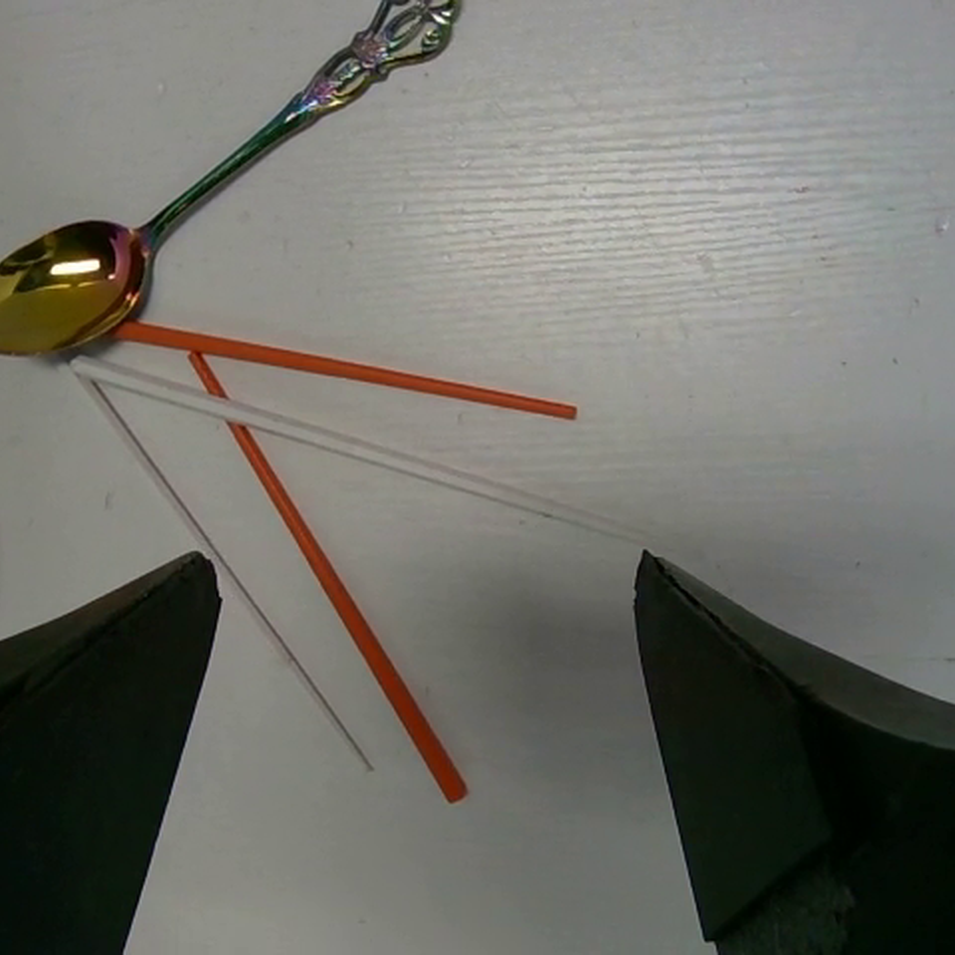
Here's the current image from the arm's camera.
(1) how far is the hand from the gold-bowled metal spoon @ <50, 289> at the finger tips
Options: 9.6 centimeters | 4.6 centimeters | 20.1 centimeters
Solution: 20.1 centimeters
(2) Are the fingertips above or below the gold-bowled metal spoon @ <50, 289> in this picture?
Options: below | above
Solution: below
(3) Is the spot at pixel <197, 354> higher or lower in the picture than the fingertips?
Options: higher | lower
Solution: higher
